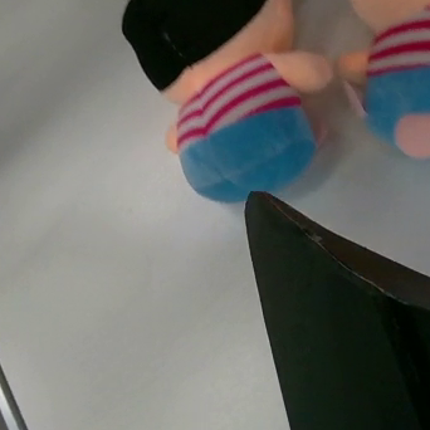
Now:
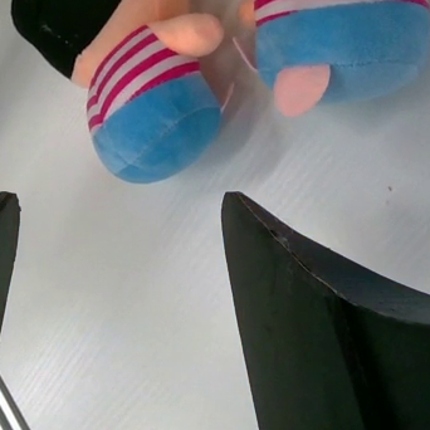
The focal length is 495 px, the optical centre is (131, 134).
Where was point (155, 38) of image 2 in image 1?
[271, 66]
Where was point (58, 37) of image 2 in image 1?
[173, 47]
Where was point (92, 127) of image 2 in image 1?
[187, 139]
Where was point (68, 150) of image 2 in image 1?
[128, 162]
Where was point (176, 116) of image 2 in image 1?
[284, 141]
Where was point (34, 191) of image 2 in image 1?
[77, 194]
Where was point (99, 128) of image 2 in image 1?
[201, 141]
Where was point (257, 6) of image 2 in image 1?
[378, 57]
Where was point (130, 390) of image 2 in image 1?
[161, 411]
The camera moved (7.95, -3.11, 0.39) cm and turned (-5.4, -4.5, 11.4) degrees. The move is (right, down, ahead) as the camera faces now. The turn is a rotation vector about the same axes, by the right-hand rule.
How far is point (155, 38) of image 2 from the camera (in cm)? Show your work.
Match in image 1: (271, 66)
Lens distortion: small
With the camera's turn undone = (271, 66) rotated by (5.4, 4.5, -11.4) degrees = (295, -16)
Disparity in x = 295 - 155 = 140 px
Pixels from centre = 295 - 131 = 164 px
Depth = (focal length * move right - pixels from centre * move ahead) / disparity = (495 * 7.95 - 164 * 0.39) / 140 = (3935.25 - 63.96) / 140 = 3871.29 / 140 = 27.7 cm
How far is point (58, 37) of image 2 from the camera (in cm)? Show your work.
Match in image 1: (173, 47)
Lens distortion: small
With the camera's turn undone = (173, 47) rotated by (5.4, 4.5, -11.4) degrees = (190, -14)
Disparity in x = 190 - 58 = 132 px
Pixels from centre = 190 - 131 = 59 px
Depth = (focal length * move right - pixels from centre * move ahead) / disparity = (495 * 7.95 - 59 * 0.39) / 132 = (3935.25 - 23.01) / 132 = 3912.24 / 132 = 29.6 cm
